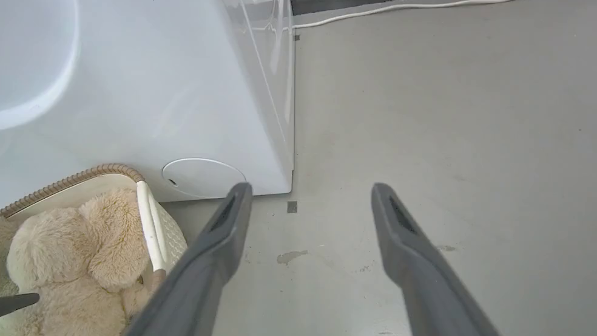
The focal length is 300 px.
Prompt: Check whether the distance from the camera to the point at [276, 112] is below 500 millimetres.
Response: Yes

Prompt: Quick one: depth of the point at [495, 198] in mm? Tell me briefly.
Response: The depth is 436 millimetres.

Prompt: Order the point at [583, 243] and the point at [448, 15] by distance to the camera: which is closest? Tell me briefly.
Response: The point at [583, 243] is closer to the camera.

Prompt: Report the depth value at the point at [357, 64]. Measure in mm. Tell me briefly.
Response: Maybe 637 millimetres.

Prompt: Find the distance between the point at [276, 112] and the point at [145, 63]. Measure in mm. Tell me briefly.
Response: Somewhere around 161 millimetres.

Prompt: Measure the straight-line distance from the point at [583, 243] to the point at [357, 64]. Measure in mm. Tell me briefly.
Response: approx 490 millimetres

